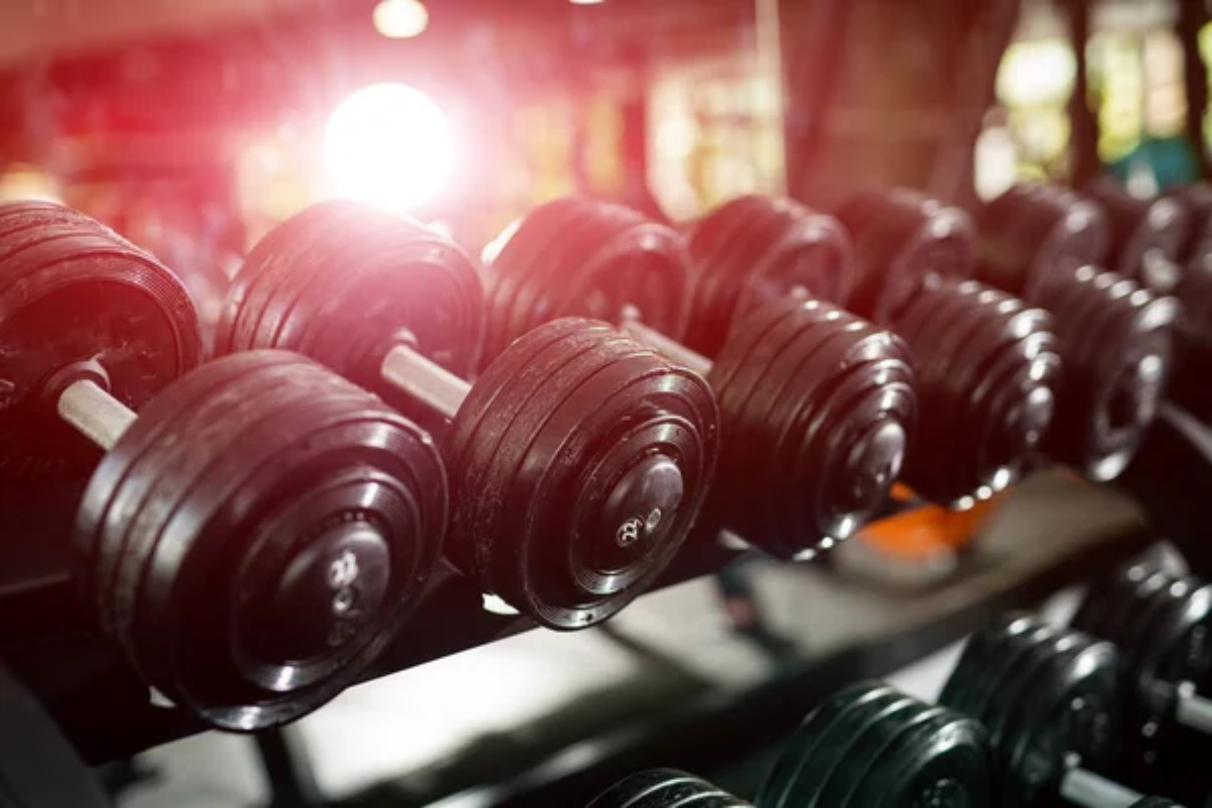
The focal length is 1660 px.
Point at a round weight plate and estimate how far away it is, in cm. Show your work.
Pixel: (261, 538)
Endpoints: (152, 683), (366, 396)
Apparent span = sqrt((366 - 152)^2 + (683 - 396)^2) = 358 px
Real span ≈ 21.2 cm
Distance from the camera = focal length * real span / apparent span = 1660 * 21.2 / 358 = 98.3 cm
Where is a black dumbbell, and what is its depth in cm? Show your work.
Pixel: (516, 433)
Endpoints: (273, 231), (677, 546)
Apparent span = sqrt((677 - 273)^2 + (546 - 231)^2) = 512 px
Real span ≈ 34.9 cm
Distance from the camera = focal length * real span / apparent span = 1660 * 34.9 / 512 = 113.2 cm
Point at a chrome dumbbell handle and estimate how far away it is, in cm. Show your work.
Pixel: (425, 380)
Endpoints: (384, 356), (461, 405)
Apparent span = sqrt((461 - 384)^2 + (405 - 356)^2) = 91 px
Real span ≈ 6.6 cm
Distance from the camera = focal length * real span / apparent span = 1660 * 6.6 / 91 = 120.4 cm
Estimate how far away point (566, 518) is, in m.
1.096
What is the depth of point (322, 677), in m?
1.054
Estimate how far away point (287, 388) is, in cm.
98.7
